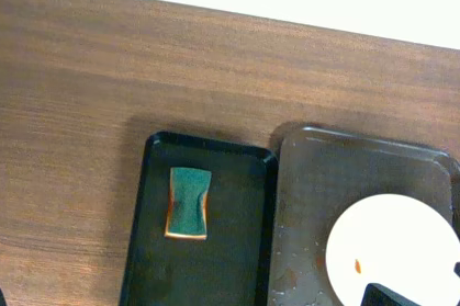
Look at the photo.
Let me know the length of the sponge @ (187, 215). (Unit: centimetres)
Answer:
I'd say 9.8cm.
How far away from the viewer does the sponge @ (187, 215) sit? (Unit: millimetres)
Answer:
Estimated at 485mm.
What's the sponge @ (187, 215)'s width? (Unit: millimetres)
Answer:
Looks like 49mm.
